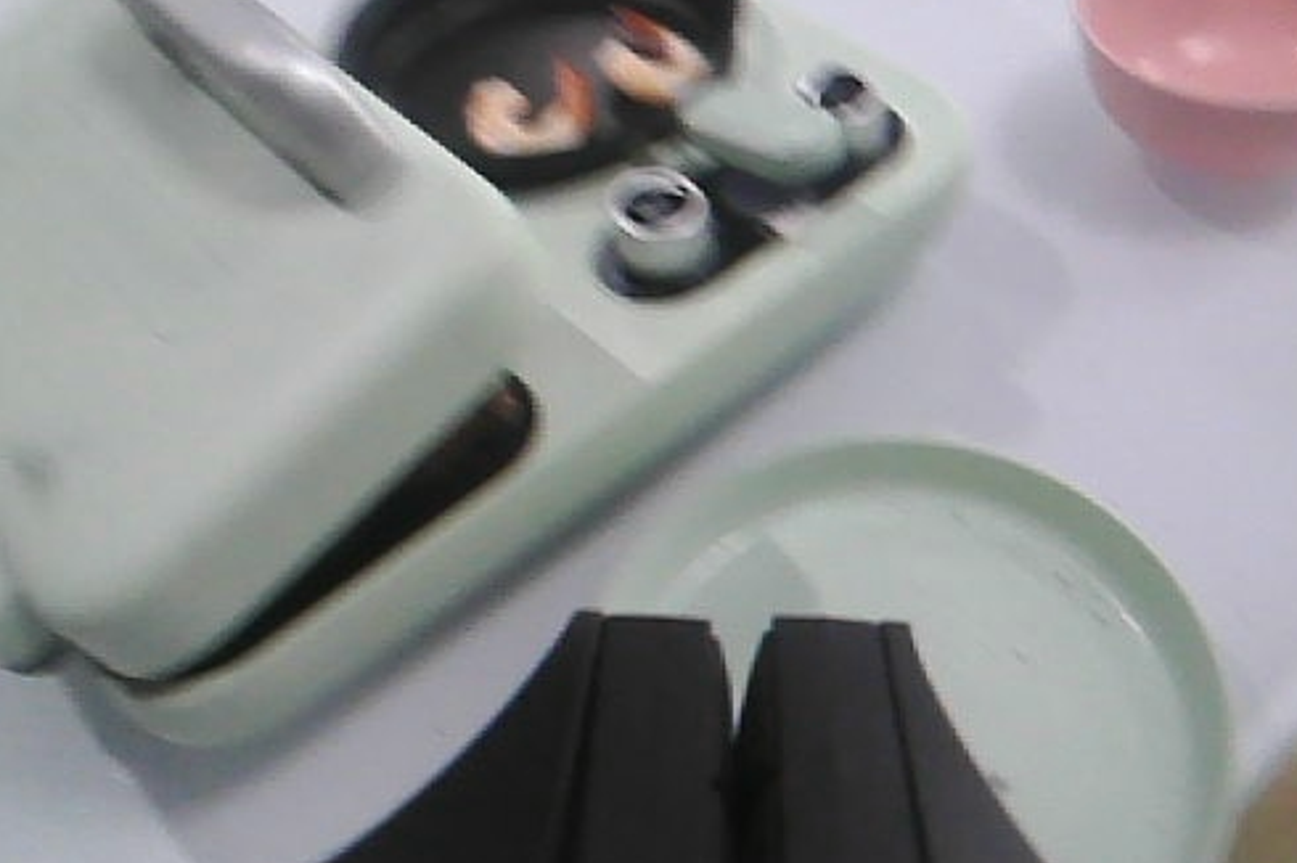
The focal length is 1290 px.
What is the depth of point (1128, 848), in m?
0.35
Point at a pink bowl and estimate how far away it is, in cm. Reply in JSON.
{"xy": [1250, 38], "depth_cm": 55.2}
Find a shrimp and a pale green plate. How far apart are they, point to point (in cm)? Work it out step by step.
Shrimp: pixel (504, 123), depth ≈ 50.9 cm
Pale green plate: pixel (1068, 657), depth ≈ 38.8 cm
Gap in the image plane ≈ 26.7 cm
Depth gap = 50.9 - 38.8 = 12.1 cm
Distance = √(gap in the image plane² + depth gap²) = √(26.7² + 12.1²) = 29.3 cm
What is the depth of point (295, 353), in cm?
34.6
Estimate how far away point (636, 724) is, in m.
0.10
